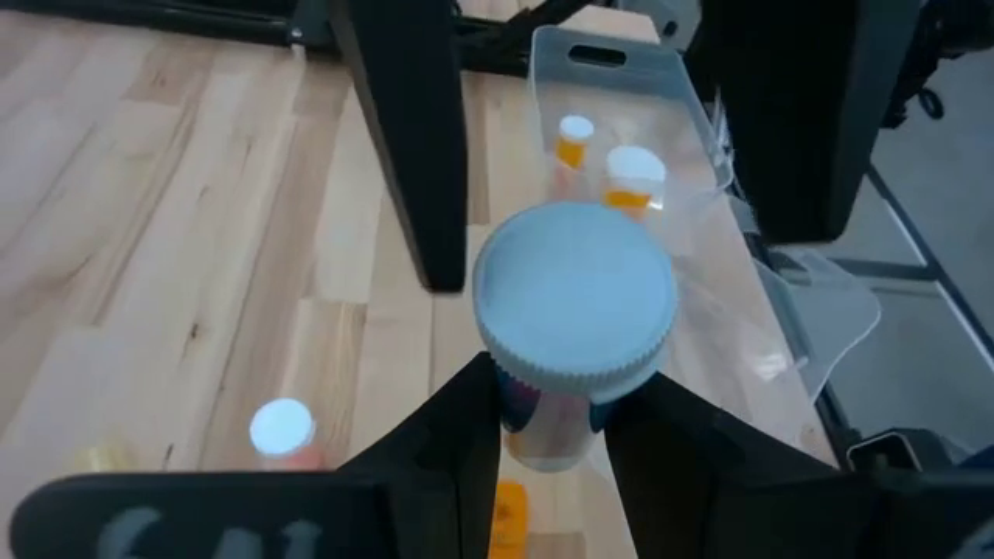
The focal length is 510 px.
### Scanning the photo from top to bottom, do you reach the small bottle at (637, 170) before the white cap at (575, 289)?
Yes.

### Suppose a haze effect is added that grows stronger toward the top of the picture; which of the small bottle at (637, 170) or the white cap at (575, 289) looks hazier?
The small bottle.

